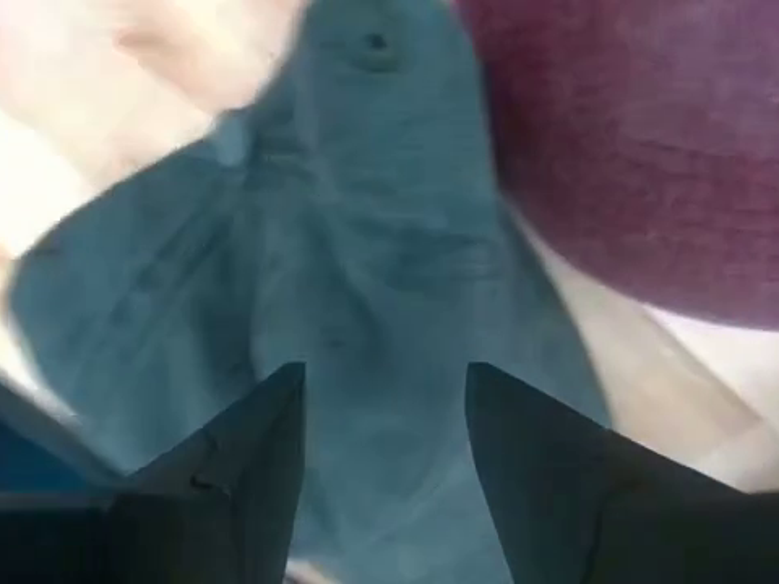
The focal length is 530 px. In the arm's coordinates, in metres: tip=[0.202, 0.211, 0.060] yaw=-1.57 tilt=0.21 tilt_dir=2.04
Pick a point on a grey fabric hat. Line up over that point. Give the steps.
Grey fabric hat: pixel (310, 244)
Where the gripper would land: (409, 294)
Offset right in the image ~ -0.029 m
Offset up in the image ~ 0.012 m
Image right, in the arm's axes = (cos(yaw), sin(yaw)) = (cos(-1.57), sin(-1.57)) = (0.001, -1.000)
Image up, in the arm's axes = (-sin(yaw), cos(yaw)) = (1.000, 0.001)
Move = offset right * image right + offset up * image up = -0.029 * (0.001, -1.000) + 0.012 * (1.000, 0.001) = (0.012, 0.029) m
Goal = tip + move = (0.202, 0.211) + (0.012, 0.029) = (0.214, 0.240) m
Length of the move = sqrt(0.012**2 + 0.029**2) = 0.031 m
Lined up before the move (within 0.02 m)? 0.031 >= 0.02, so no
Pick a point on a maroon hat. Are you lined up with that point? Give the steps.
Maroon hat: pixel (679, 104)
Where the gripper would land: (409, 294)
Offset right in the image ~ 0.052 m
Offset up in the image ~ 0.053 m
Image right, in the arm's axes = (cos(yaw), sin(yaw)) = (cos(-1.57), sin(-1.57)) = (0.001, -1.000)
Image up, in the arm's axes = (-sin(yaw), cos(yaw)) = (1.000, 0.001)
Move = offset right * image right + offset up * image up = 0.052 * (0.001, -1.000) + 0.053 * (1.000, 0.001) = (0.053, -0.052) m
Goal = tip + move = (0.202, 0.211) + (0.053, -0.052) = (0.255, 0.159) m
Length of the move = sqrt(0.053**2 + (-0.052)**2) = 0.074 m
Lined up (within 0.02 m)? 0.074 >= 0.02, so no
